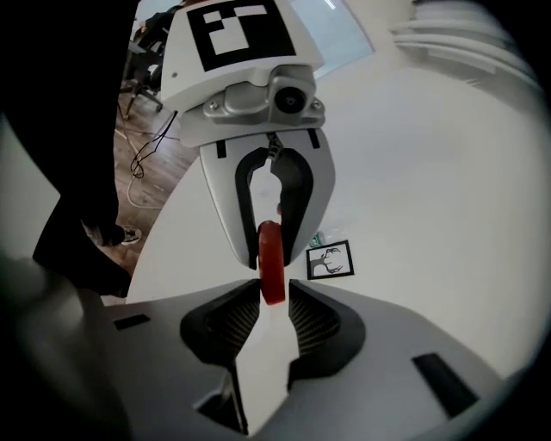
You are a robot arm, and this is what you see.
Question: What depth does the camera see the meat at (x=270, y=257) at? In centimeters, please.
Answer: 8.4 cm.

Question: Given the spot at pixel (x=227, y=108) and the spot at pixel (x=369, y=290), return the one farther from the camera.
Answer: I think the spot at pixel (x=369, y=290).

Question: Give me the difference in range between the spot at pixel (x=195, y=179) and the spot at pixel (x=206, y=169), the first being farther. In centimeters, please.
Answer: Looks like 102.8 cm.

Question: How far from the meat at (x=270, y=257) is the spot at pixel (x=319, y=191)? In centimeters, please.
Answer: Roughly 6.8 cm.

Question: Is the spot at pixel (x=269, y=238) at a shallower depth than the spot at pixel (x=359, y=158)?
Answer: Yes

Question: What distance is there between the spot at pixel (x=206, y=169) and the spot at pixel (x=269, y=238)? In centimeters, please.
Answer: The distance is about 7.5 cm.

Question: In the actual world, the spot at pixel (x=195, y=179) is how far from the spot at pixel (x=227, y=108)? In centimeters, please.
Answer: Close to 131.6 cm.

